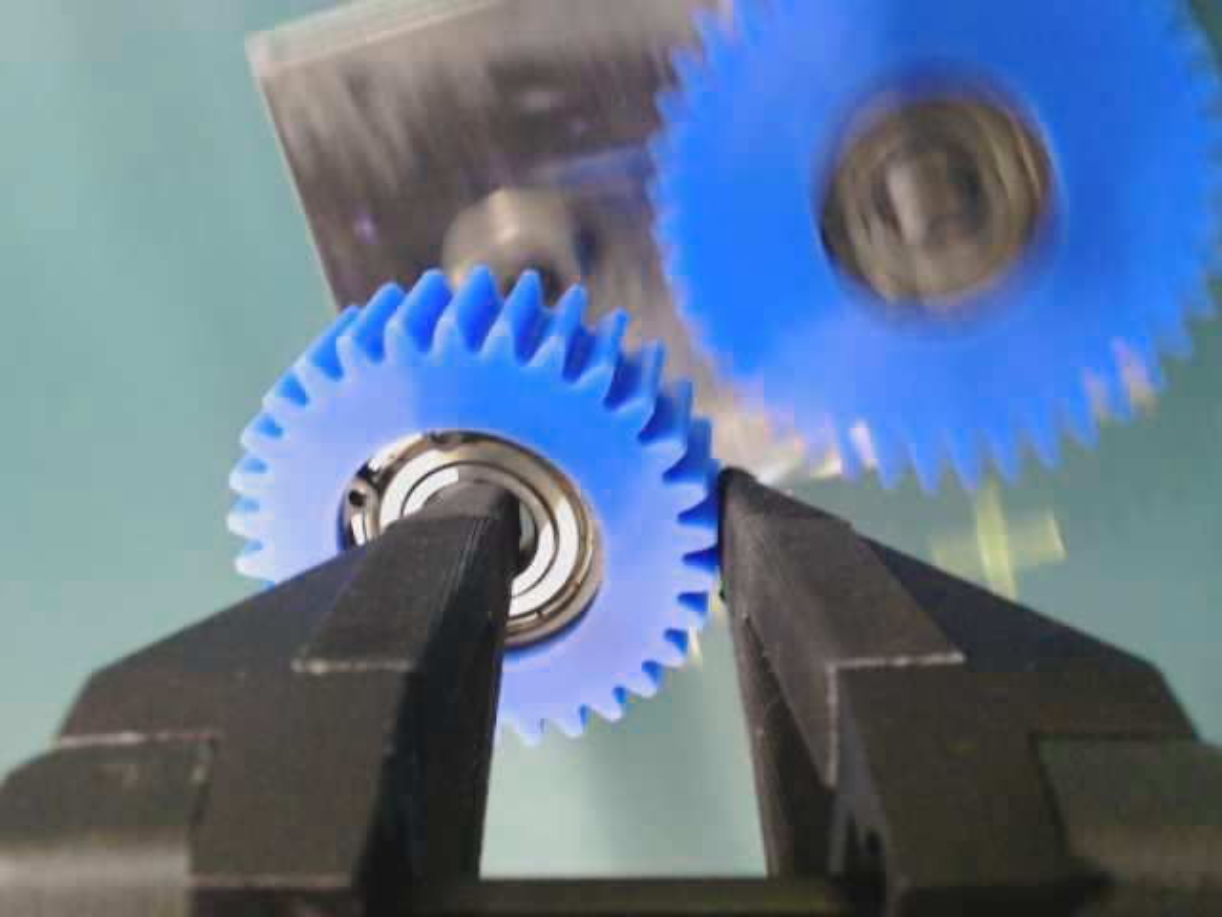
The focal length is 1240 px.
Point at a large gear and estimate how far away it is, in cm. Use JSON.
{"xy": [520, 390], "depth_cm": 15.0}
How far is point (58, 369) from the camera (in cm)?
29.5
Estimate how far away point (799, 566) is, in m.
0.116
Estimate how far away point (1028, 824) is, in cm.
7.7
